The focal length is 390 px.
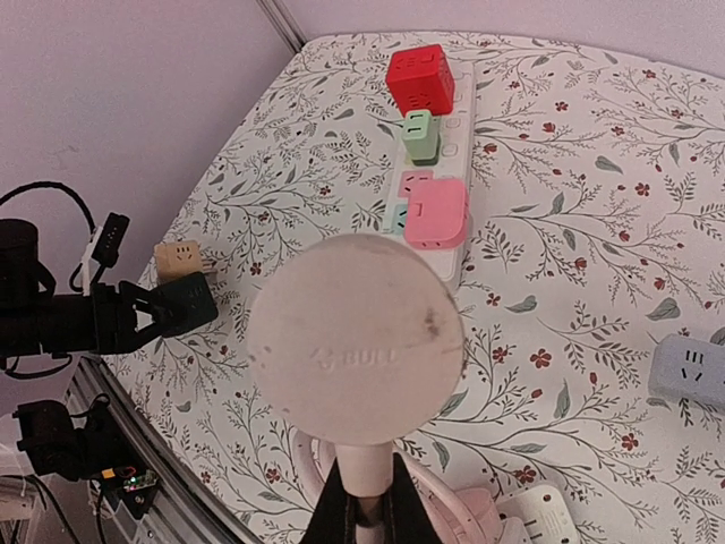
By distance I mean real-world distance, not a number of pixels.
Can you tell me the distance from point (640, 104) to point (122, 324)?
1.947 feet

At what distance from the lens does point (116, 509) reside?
0.385 metres

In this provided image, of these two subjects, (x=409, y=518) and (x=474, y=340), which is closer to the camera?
(x=409, y=518)

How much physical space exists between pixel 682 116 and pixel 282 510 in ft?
1.980

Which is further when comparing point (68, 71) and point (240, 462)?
point (68, 71)

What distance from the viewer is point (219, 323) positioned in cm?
44.3

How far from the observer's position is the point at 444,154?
379mm

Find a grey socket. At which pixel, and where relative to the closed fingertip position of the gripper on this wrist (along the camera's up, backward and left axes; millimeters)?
(691,367), offset (-21, -119, -246)

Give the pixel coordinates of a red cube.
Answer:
(419, 77)

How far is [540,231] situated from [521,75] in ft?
0.775

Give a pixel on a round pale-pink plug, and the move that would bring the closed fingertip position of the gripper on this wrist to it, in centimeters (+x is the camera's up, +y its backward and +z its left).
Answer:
(357, 340), offset (4.2, 3.5, 0.2)

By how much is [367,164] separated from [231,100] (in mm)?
373

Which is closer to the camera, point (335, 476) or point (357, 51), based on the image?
point (335, 476)

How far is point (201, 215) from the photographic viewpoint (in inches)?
21.62

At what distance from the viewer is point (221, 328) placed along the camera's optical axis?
17.30 inches

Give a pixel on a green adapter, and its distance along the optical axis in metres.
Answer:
(421, 136), 0.344 metres

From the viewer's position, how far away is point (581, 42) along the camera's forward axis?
1.367 feet

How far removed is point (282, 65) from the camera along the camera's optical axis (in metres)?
0.713

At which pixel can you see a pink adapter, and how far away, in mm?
[436, 212], 332 mm

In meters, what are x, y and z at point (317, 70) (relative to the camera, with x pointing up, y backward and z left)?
(0.343, -0.603, 0.080)

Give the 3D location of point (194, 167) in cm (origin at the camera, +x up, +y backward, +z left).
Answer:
(18.6, -63.7, 30.7)

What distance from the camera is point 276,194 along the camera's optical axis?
49.8cm
